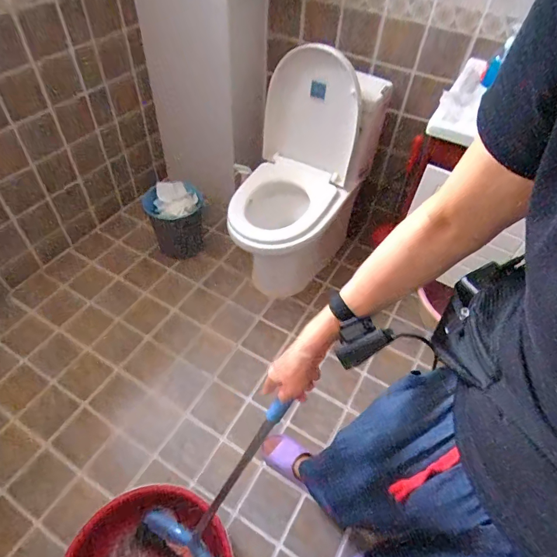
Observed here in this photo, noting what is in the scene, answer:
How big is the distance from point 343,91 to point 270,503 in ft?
4.188

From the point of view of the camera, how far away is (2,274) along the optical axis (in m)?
1.412

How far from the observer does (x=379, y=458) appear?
56.9 cm

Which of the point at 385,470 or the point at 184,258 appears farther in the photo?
the point at 184,258

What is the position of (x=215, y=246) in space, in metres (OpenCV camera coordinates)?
(-0.267, -0.136, 1.636)

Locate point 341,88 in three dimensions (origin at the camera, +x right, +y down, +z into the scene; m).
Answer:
(0.206, -0.623, 1.272)

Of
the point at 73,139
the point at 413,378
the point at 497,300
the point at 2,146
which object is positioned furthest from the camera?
the point at 73,139

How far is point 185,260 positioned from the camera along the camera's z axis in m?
1.581

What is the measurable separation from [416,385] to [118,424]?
0.957 metres

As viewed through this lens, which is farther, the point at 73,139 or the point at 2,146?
the point at 73,139

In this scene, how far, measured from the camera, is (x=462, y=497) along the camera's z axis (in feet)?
1.265

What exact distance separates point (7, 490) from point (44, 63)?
50.89 inches

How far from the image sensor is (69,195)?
1.536 meters

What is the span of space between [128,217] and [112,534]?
1.171 metres

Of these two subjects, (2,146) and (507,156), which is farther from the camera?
(2,146)

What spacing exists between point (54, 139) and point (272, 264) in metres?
0.875

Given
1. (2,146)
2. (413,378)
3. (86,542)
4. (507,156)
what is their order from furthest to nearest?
(2,146) → (86,542) → (413,378) → (507,156)

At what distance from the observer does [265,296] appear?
1513 millimetres

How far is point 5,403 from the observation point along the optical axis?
1247 mm

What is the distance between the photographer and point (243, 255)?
158.1cm

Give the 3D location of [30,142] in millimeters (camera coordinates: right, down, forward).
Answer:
(-797, -438, 1248)

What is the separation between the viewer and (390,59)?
1.260 meters

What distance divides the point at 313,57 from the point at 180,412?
1.175 m
